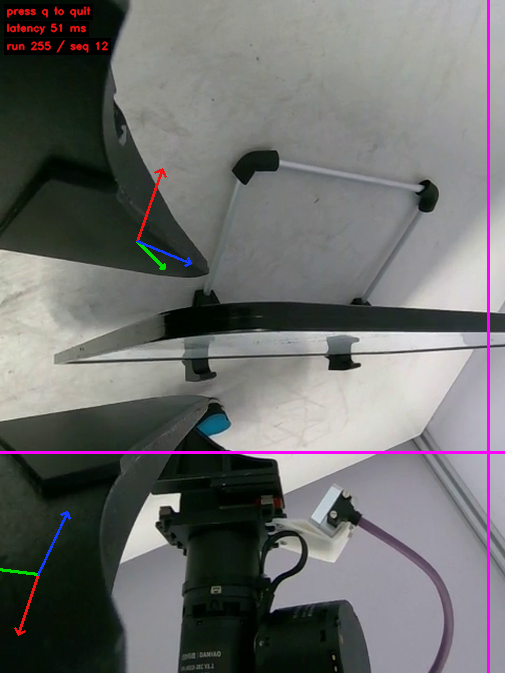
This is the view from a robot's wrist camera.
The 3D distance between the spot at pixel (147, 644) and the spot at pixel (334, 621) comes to 577 mm.
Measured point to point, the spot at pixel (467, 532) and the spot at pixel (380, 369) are 447 mm apart.
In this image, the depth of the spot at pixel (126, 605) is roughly 686 mm.
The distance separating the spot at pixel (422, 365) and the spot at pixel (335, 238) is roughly 314 mm.
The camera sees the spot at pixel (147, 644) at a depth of 650 mm.
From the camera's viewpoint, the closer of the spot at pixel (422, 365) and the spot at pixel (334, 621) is the spot at pixel (334, 621).
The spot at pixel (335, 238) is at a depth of 296 mm.
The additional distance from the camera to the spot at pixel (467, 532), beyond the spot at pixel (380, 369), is 221 mm.
